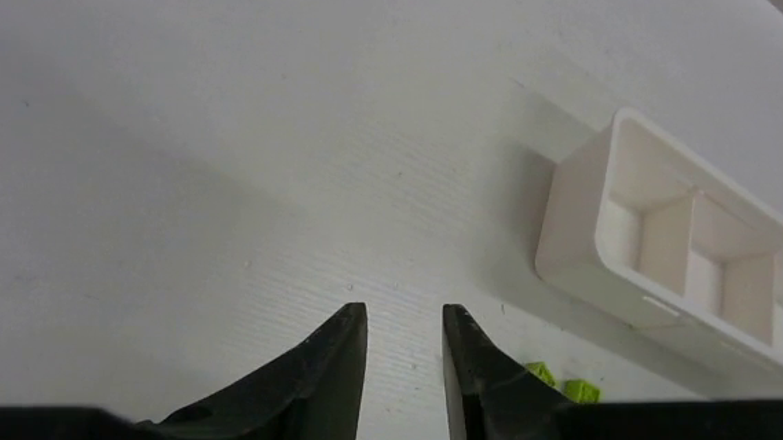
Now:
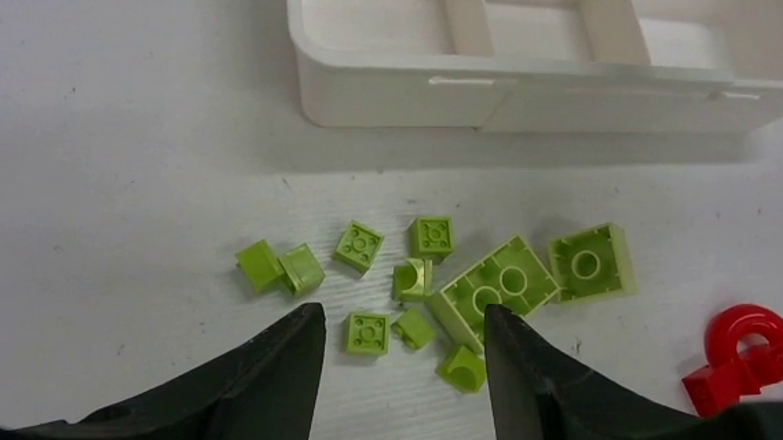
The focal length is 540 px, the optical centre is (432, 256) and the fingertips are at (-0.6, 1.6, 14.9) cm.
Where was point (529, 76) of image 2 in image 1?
[704, 324]
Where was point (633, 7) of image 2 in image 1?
[772, 294]
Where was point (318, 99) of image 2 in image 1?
[563, 269]
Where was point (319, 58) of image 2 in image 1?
[602, 258]
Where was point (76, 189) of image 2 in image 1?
[376, 246]
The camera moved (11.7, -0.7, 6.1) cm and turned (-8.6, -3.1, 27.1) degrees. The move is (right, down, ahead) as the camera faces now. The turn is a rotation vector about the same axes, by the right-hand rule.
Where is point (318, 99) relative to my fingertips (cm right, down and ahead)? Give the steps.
Same point in image 1: (563, 269)
Lens distortion: small
Without the rotation = (563, 269) rotated by (8.6, 3.1, -27.1) degrees = (568, 120)
Parallax in x = 568 - 318 = 250 px
Pixels from centre = 568 - 432 = 136 px
Depth = (focal length * move right - pixels from centre * move ahead) / parallax = (540 * 11.7 - 136 * 6.1) / 250 = (6318 - 829.6) / 250 = 5488.4 / 250 = 22.0 cm
Right of the camera = (x - centre x) * depth / focal length = (318 - 432) * 22.0 / 540 = -4.6 cm
Down from the camera = (y - centre y) * depth / focal length = (99 - 256) * 22.0 / 540 = -6.4 cm
From the fingertips = (right, down, depth) - fingertips = (-4.6, -6.4, 22.0) - (-0.6, 1.6, 14.9) = (-4.0, -8.0, 7.1) cm
Between the fingers? no
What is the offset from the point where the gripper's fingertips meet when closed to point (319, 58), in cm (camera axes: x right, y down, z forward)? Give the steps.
Same point in image 1: (602, 258)
Lens distortion: small
Without the rotation = (602, 258) rotated by (8.6, 3.1, -27.1) degrees = (600, 90)
Parallax in x = 600 - 319 = 281 px
Pixels from centre = 600 - 432 = 168 px
Depth = (focal length * move right - pixels from centre * move ahead) / parallax = (540 * 11.7 - 168 * 6.1) / 281 = (6318 - 1024.8) / 281 = 5293.2 / 281 = 18.8 cm
Right of the camera = (x - centre x) * depth / focal length = (319 - 432) * 18.8 / 540 = -3.9 cm
Down from the camera = (y - centre y) * depth / focal length = (58 - 256) * 18.8 / 540 = -6.9 cm
From the fingertips = (right, down, depth) - fingertips = (-3.9, -6.9, 18.8) - (-0.6, 1.6, 14.9) = (-3.3, -8.5, 3.9) cm
Between the fingers? no
